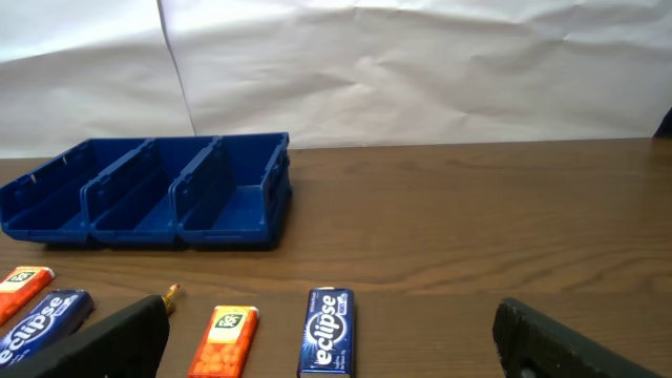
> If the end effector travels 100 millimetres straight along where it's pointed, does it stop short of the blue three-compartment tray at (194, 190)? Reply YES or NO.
YES
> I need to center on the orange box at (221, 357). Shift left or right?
My answer: left.
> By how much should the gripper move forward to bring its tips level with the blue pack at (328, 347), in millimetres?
Approximately 92 millimetres.
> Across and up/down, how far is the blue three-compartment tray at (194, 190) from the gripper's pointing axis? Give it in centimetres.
Move 16.2 centimetres to the left and 10.8 centimetres down.
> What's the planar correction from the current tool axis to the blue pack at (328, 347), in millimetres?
The sideways and vertical offset from the gripper's axis to the blue pack at (328, 347) is 6 millimetres to the left and 142 millimetres down.
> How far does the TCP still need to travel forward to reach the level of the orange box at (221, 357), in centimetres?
9.1 centimetres along the approach axis.
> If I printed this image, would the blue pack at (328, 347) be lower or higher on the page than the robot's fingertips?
The blue pack at (328, 347) is lower in the image.
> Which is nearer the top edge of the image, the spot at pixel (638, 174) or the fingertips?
The spot at pixel (638, 174) is closer to the top edge than the fingertips.
